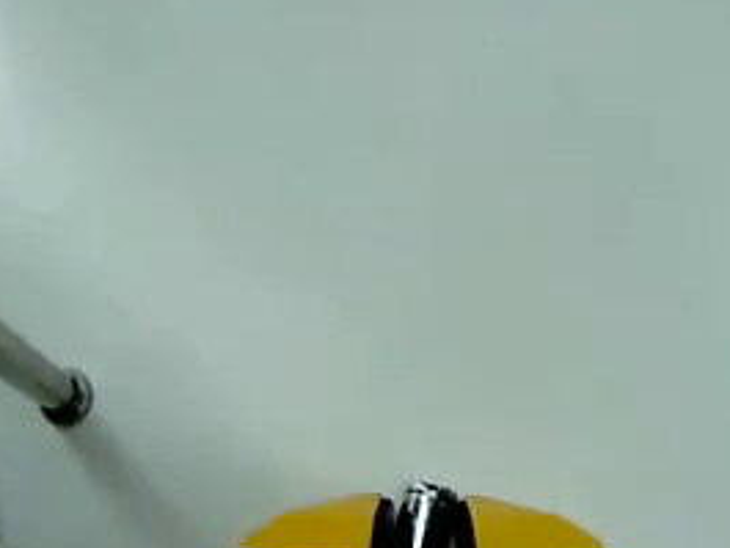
Calculate the distance from pixel x=596, y=251 to pixel x=188, y=251. Answer in cm. Leave out the unit.
11.9

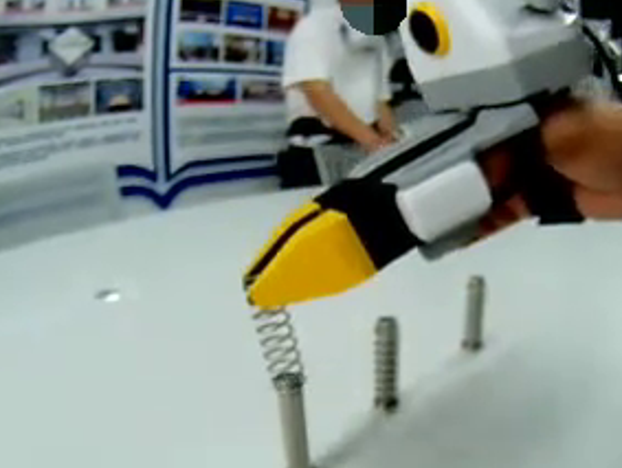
Calculate the distance from pixel x=291, y=449 to pixel x=247, y=427. Answer in cm. Leave out the unit.
6.6

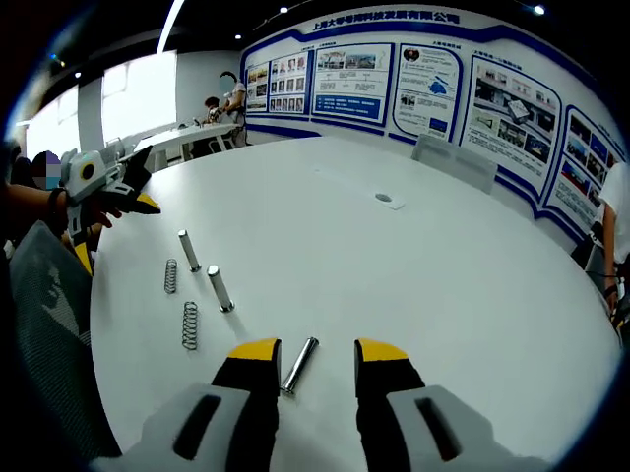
Calculate the distance from pixel x=431, y=339 to pixel x=270, y=129. Answer in cm. Leave out the unit.
402.7

